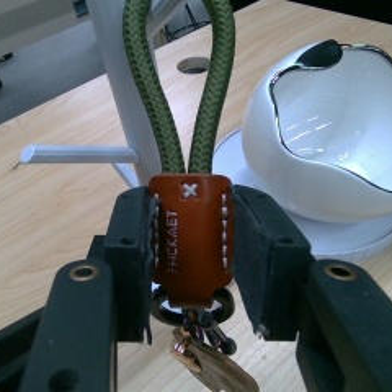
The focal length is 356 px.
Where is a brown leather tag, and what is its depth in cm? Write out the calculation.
Position in the image: (190, 237)
Edges: (191, 173), (191, 307)
Apparent span = 307 − 173 = 134 px
Actual span ≈ 3.6 cm
Depth = focal length × actual span ÷ apparent span = 356 × 3.6 ÷ 134 = 9.6 cm
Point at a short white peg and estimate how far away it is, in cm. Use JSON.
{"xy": [79, 152], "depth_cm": 13.6}
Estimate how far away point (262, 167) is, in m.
0.246
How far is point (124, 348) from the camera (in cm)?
24.0
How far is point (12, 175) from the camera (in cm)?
38.3
